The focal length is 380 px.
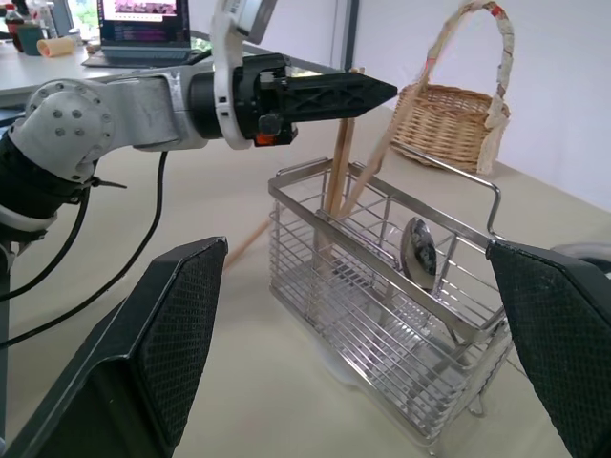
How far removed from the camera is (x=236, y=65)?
0.852ft

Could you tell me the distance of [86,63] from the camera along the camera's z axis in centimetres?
112.7

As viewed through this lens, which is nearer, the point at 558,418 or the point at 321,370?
the point at 558,418

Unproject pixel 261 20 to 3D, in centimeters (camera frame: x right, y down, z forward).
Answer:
(-2.7, -13.8, 24.4)

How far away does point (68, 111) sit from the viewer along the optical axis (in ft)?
0.789

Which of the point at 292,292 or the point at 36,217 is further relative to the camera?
the point at 292,292

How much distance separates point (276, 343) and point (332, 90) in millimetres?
228

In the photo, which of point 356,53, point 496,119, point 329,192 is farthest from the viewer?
point 356,53

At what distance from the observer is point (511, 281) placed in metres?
0.091

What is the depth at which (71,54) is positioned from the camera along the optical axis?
124.5 cm

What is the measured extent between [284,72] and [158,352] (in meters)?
0.241

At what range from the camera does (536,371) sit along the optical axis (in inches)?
3.13

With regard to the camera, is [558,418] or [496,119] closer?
[558,418]

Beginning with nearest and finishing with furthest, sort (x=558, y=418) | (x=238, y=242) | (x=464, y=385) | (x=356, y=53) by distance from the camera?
(x=558, y=418) → (x=464, y=385) → (x=238, y=242) → (x=356, y=53)

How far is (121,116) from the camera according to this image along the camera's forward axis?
0.865 feet

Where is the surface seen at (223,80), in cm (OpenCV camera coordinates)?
(-5.3, -10.2, 25.6)

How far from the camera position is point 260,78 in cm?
25.8

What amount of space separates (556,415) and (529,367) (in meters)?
0.011

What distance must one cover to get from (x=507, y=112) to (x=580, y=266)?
734mm

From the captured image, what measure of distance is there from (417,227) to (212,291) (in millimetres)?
177

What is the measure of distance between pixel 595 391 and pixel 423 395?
0.227m

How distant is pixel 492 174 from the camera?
2.256ft

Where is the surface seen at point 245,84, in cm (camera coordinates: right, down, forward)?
(-3.9, -10.1, 25.8)
